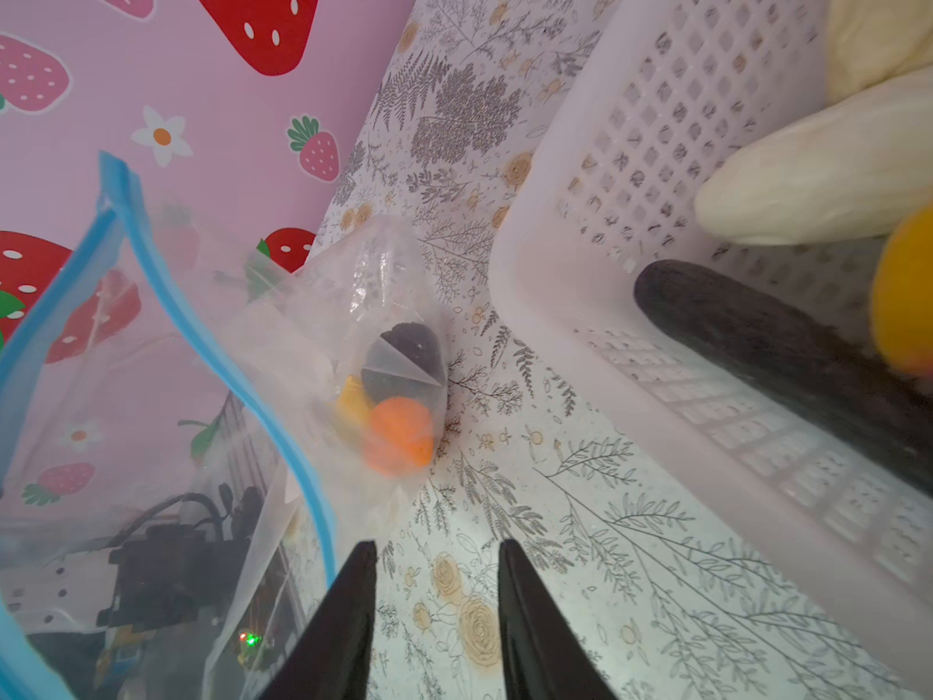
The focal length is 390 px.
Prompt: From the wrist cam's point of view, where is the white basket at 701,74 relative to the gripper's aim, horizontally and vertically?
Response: right 12.2 centimeters, up 10.8 centimeters

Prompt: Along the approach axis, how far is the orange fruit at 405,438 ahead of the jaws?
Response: 17.1 centimeters

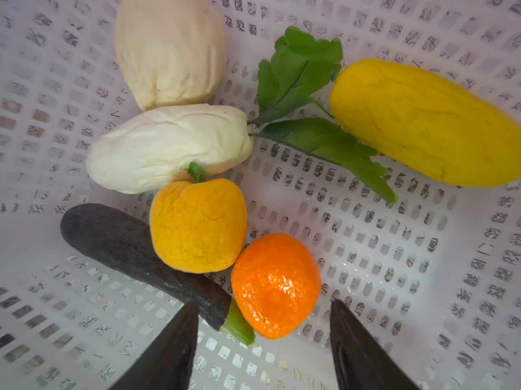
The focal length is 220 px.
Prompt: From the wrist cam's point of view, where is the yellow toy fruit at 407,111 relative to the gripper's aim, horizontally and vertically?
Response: right 8.0 centimeters, up 6.9 centimeters

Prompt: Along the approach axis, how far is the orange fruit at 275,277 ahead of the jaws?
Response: 3.5 centimeters

